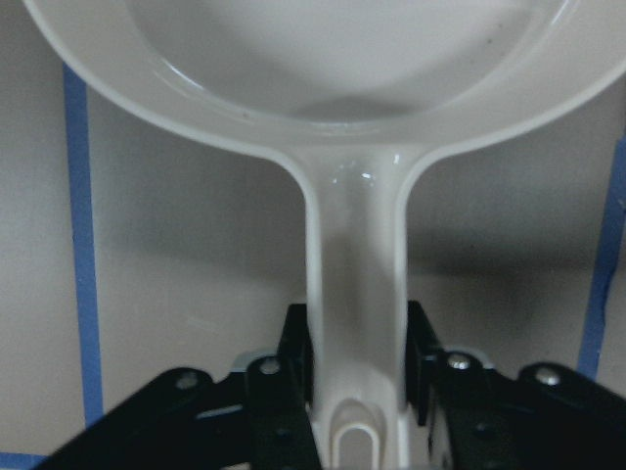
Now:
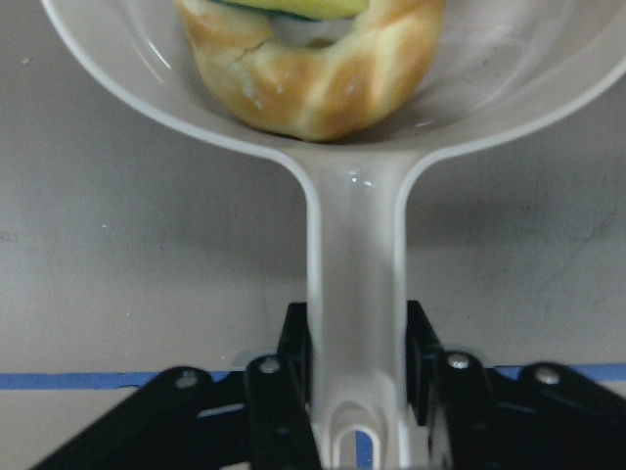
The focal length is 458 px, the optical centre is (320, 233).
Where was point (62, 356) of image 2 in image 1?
hidden
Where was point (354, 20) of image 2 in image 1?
out of view
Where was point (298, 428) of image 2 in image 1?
on the gripper
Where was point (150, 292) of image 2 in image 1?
hidden
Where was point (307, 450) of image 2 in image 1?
on the gripper
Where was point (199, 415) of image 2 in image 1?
on the gripper
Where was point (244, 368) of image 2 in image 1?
on the gripper
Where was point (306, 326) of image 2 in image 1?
on the gripper
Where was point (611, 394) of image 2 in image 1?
on the gripper
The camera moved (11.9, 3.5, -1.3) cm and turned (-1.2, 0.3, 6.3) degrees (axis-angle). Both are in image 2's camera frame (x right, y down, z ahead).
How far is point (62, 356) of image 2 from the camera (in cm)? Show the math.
Match in image 1: hidden, so can't triangulate
Estimated depth ≈ 23.2 cm
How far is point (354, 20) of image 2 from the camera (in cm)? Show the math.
Match in image 1: out of view, so can't triangulate
Estimated depth ≈ 15.3 cm
